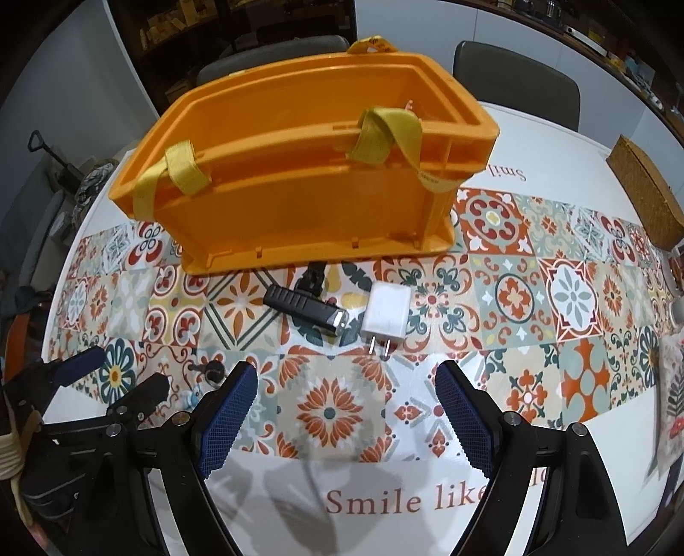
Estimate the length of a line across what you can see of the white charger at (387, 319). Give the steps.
Physical span ≈ 3.6 cm
Edges: (363, 315), (406, 322)
Span in the image = √((406 − 363)² + (322 − 315)²) = 44 px
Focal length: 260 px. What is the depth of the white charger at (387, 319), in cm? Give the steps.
Distance from the camera = focal length × physical span / span in the image = 260 × 3.6 / 44 = 21.3 cm
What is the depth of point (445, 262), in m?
0.25
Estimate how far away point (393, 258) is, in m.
0.26
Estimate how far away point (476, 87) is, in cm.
37.9
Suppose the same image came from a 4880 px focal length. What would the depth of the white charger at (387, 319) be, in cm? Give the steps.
Distance from the camera = focal length × physical span / span in the image = 4880 × 3.6 / 44 = 399.3 cm
